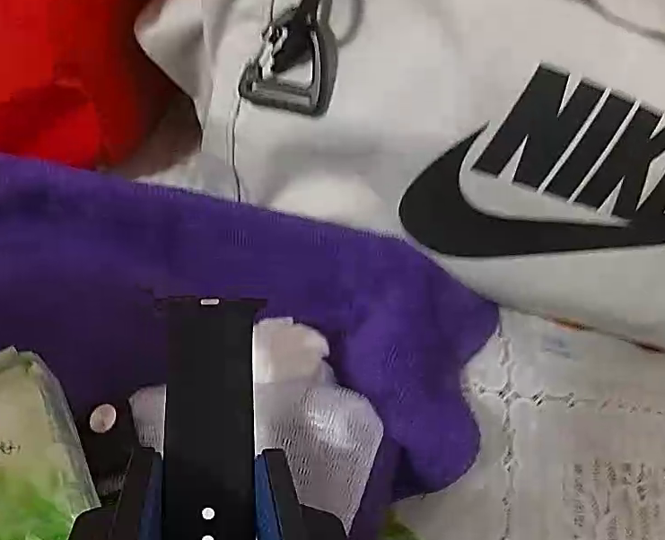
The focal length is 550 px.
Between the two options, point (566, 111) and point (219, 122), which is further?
point (219, 122)

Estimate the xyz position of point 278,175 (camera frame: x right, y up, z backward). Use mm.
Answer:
(-19, 35, -200)

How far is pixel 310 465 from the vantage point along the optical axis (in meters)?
0.139

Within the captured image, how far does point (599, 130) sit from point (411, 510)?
0.139 metres

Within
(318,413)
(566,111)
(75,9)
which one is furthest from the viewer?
(75,9)

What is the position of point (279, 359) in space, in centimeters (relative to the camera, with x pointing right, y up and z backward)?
(-1.6, -2.7, -16.7)

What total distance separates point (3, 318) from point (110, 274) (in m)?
0.048

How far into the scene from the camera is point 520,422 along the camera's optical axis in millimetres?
192

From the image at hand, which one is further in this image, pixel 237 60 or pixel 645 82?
pixel 237 60

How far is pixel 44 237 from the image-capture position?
0.215m

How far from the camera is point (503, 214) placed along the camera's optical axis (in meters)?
0.185

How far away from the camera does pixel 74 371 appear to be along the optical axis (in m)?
0.180

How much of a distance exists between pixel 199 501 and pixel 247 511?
0.036 ft

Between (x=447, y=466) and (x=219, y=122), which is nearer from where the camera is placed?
(x=447, y=466)

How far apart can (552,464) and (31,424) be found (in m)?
0.177

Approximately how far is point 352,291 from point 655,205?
11.7 cm

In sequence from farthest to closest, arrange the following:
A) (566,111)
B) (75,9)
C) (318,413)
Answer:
(75,9) → (566,111) → (318,413)

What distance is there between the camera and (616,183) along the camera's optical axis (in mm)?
174

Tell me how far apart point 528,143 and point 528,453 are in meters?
0.106

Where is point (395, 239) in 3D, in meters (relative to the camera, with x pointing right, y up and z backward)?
(0.022, 0.011, -0.194)

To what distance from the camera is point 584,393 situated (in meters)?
0.204

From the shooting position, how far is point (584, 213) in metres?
0.181

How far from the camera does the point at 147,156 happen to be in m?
0.272
